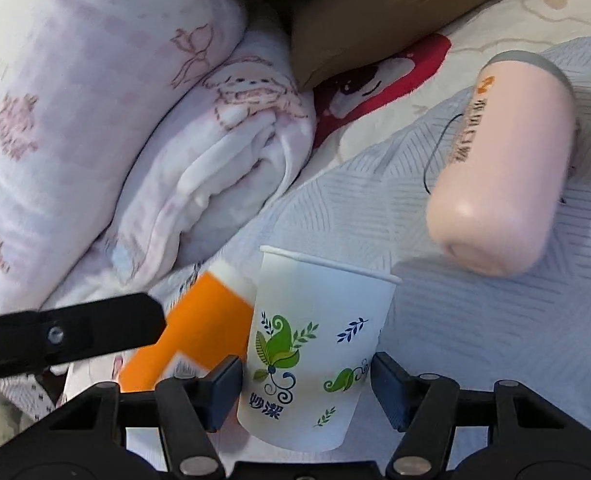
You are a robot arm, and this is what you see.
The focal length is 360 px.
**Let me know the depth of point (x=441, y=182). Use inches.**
6.0 inches.

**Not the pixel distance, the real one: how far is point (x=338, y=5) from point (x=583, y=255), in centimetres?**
33.2 centimetres.

